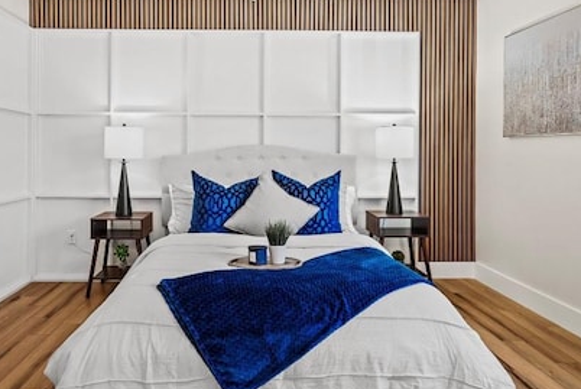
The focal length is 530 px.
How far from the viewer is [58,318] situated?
371 centimetres

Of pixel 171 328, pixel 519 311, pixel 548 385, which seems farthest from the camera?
pixel 519 311

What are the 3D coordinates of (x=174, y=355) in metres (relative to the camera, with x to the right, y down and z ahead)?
(-0.49, 0.66, 2.25)

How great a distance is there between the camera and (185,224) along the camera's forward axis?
426cm

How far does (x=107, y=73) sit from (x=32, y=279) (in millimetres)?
1967

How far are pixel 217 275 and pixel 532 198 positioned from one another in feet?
8.64

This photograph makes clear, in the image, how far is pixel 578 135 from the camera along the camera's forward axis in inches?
140

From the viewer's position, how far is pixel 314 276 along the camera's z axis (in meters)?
2.66

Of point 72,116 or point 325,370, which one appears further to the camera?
point 72,116

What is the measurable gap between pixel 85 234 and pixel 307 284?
2.88 meters

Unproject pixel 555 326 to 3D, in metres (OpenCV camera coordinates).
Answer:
(1.76, 0.87, 3.81)

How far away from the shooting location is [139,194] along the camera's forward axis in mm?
4711

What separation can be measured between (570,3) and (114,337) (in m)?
3.45

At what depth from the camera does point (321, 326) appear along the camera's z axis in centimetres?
235

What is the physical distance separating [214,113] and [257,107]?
0.39m

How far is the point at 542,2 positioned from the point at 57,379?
12.7ft

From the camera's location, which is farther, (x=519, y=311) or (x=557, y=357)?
(x=519, y=311)

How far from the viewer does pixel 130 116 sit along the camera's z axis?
15.3 ft

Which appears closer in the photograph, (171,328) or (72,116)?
(171,328)

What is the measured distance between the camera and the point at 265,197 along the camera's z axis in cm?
392

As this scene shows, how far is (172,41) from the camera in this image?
464 cm

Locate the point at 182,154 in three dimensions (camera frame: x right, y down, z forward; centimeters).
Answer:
(-97, -37, 470)

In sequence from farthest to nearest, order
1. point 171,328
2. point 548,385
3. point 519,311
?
point 519,311 > point 548,385 > point 171,328
